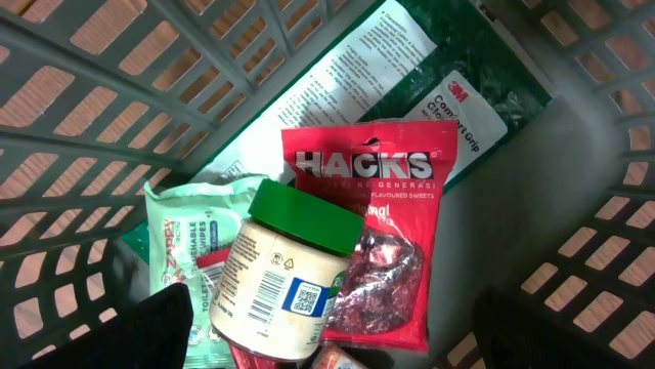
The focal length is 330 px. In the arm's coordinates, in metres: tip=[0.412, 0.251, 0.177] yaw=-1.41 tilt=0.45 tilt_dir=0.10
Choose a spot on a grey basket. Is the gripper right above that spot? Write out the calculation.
Grey basket: pixel (102, 122)
Spot straight below the gripper: (324, 248)
Gap right in the image ≈ -0.098 m
Gap up in the image ≈ 0.059 m
Image right, in the arm's axes = (cos(yaw), sin(yaw)) = (cos(-1.41), sin(-1.41)) = (0.160, -0.987)
Image up, in the arm's axes = (-sin(yaw), cos(yaw)) = (0.987, 0.160)
Move = gap right × image right + gap up × image up = -0.098 × (0.160, -0.987) + 0.059 × (0.987, 0.160) = (0.043, 0.106) m
New position = tip + move = (0.412, 0.251) + (0.043, 0.106) = (0.455, 0.357) m
Length of the move = √(0.043² + 0.106²) = 0.114 m
Lined up (within 0.02 m)? 0.114 ≥ 0.02, so no
